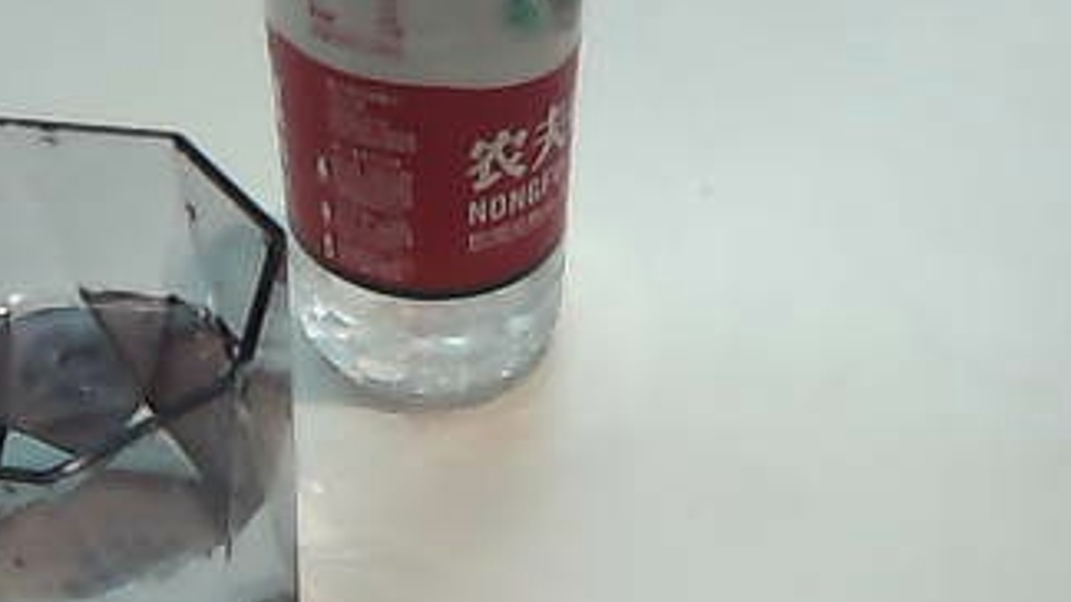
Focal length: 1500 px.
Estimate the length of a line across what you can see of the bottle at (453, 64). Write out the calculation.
Actual size ≈ 6.1 cm
Edge pixels: (272, 64), (573, 64)
Size in the image = 573 − 272 = 301 px
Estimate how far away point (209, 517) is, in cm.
24.3
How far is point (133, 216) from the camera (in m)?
0.262
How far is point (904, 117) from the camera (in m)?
0.423
